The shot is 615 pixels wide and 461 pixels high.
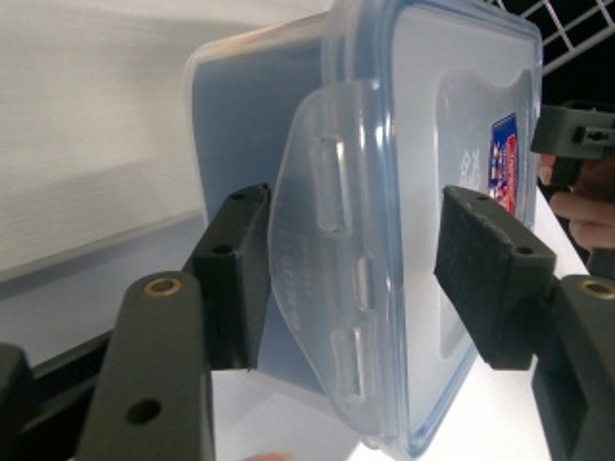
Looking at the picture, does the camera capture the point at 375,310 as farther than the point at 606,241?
No

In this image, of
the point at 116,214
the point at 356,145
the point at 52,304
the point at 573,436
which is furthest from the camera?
the point at 116,214

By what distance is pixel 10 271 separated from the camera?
11.6cm

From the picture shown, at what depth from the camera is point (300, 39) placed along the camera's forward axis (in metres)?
0.09

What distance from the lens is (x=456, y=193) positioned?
0.10m

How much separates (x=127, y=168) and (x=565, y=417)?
0.476 feet

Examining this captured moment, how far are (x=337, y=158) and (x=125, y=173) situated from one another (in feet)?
0.30

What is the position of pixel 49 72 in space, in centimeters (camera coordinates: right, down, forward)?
(-8.6, -5.3, 14.3)

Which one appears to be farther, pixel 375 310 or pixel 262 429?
pixel 262 429

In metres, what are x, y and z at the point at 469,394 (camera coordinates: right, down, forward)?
(0.095, 0.096, 0.239)

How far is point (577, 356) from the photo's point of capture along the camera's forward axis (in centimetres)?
5.9

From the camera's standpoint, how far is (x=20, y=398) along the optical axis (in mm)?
56

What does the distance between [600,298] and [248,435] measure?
4.62 inches

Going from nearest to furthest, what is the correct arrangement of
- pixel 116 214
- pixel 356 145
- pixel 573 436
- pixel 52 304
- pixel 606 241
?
1. pixel 573 436
2. pixel 356 145
3. pixel 52 304
4. pixel 116 214
5. pixel 606 241

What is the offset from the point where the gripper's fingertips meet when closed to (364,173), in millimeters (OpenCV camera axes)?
(2, -7, -21)

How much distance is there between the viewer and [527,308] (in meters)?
0.08

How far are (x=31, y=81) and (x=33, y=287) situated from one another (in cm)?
6.8

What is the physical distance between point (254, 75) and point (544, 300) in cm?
8.1

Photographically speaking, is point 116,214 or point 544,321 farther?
point 116,214

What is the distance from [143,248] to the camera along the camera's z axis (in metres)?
0.14

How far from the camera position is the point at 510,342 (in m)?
0.08

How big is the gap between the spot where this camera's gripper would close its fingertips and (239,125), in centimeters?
3.6

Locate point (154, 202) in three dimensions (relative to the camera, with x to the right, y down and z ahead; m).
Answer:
(-0.055, -0.010, 0.153)

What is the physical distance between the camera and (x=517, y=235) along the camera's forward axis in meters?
0.08

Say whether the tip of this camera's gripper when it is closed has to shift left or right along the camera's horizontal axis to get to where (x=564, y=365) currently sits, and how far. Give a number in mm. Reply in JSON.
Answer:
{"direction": "right", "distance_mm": 32}

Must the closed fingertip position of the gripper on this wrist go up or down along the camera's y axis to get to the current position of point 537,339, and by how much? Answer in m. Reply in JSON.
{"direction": "down", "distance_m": 0.025}

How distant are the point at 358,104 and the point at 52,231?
0.319 feet
